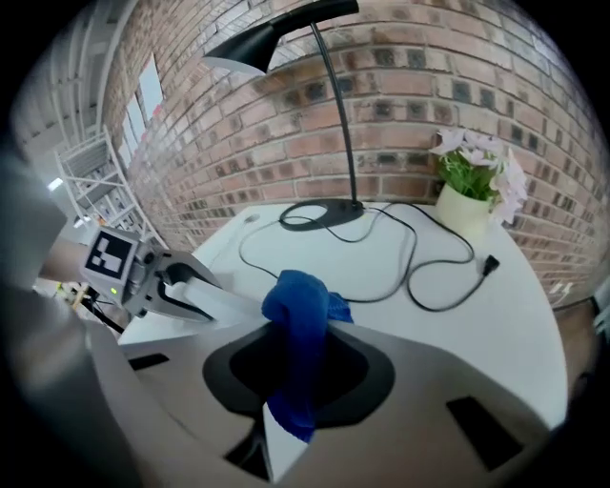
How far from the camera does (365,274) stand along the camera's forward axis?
0.197 metres

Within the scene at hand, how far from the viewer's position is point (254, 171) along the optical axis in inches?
16.78

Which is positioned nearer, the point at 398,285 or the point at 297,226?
the point at 398,285

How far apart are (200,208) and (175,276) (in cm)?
63.1

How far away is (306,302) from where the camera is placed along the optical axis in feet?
0.275

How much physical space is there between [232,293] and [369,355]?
22.9cm

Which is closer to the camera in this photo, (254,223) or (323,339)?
(323,339)

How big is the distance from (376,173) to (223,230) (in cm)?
46.4

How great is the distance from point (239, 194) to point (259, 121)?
0.904ft

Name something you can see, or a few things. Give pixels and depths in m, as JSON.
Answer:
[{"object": "bunched blue cloth", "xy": [297, 319], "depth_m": 0.078}, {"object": "power strip", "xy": [214, 304], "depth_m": 0.161}]

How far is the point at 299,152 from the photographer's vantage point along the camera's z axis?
1.139 ft

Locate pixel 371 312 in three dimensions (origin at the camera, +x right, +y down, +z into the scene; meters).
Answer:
(0.081, 0.084, 0.154)

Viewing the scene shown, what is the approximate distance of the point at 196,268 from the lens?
0.636 feet

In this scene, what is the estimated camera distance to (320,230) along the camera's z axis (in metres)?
0.307

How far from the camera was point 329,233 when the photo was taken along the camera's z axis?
0.290m

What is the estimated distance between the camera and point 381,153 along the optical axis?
281mm

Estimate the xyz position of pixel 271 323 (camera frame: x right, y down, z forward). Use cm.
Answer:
(-2.0, 5.1, 8.2)

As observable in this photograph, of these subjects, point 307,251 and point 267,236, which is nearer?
point 307,251
